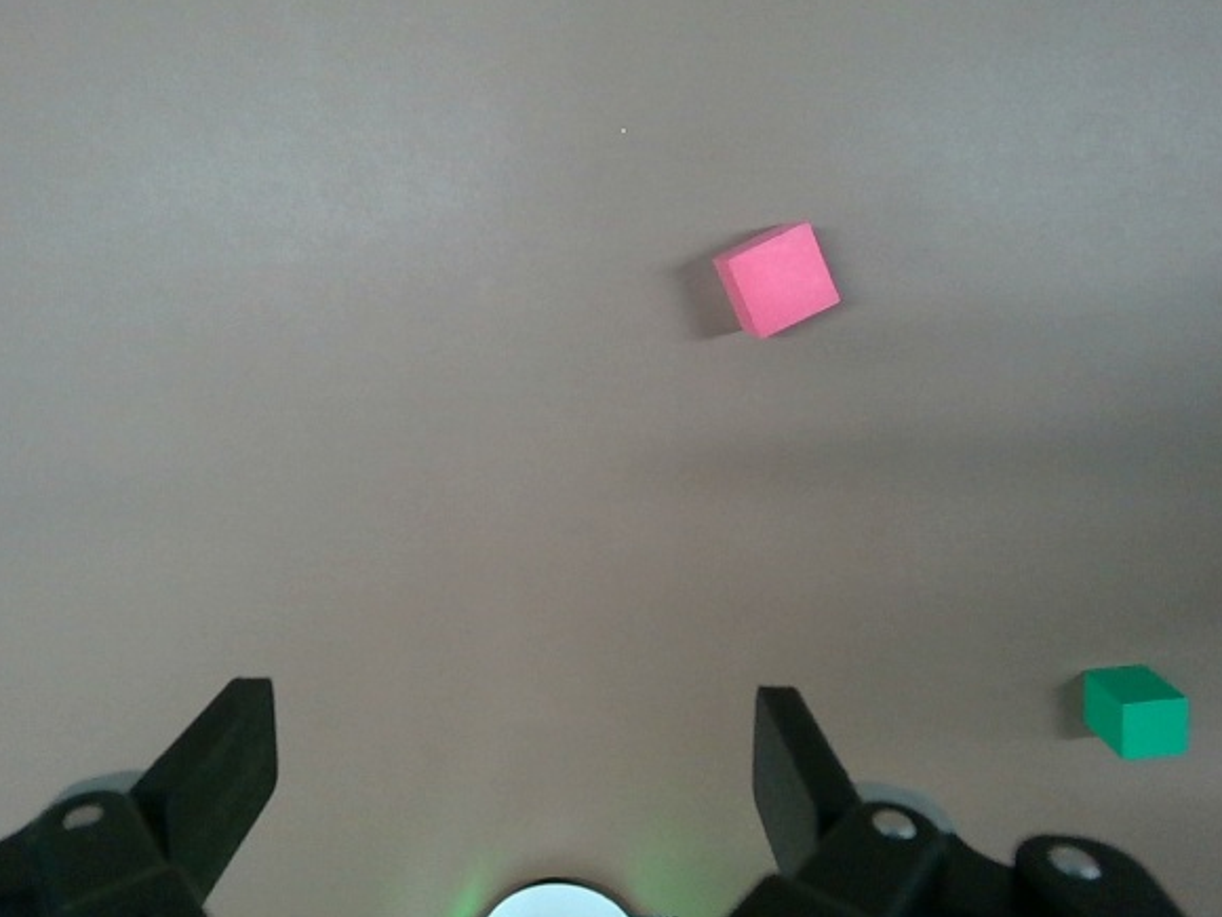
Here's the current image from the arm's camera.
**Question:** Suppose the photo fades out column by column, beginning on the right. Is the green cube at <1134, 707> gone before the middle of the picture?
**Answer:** yes

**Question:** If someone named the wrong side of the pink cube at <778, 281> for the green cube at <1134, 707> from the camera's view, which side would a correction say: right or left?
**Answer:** right

